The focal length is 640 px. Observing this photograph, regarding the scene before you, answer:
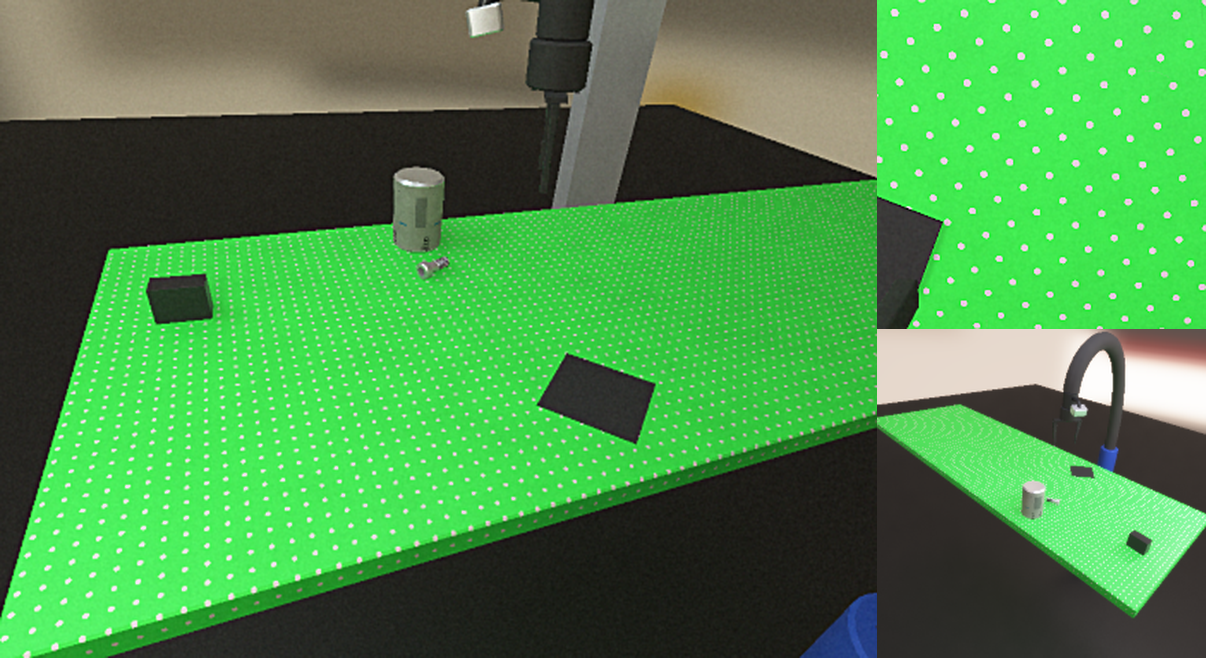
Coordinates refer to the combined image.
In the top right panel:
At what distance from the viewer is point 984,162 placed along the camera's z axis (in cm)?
33.1

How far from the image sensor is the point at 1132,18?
0.302 meters

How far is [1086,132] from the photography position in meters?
0.321

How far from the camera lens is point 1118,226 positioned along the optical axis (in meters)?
0.335

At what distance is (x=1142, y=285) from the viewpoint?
0.344 metres

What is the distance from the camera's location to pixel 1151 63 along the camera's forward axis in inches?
12.12

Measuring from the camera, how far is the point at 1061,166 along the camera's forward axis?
1.076 feet

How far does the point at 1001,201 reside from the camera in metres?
0.337

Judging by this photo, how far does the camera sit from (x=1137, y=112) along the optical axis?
1.036 ft
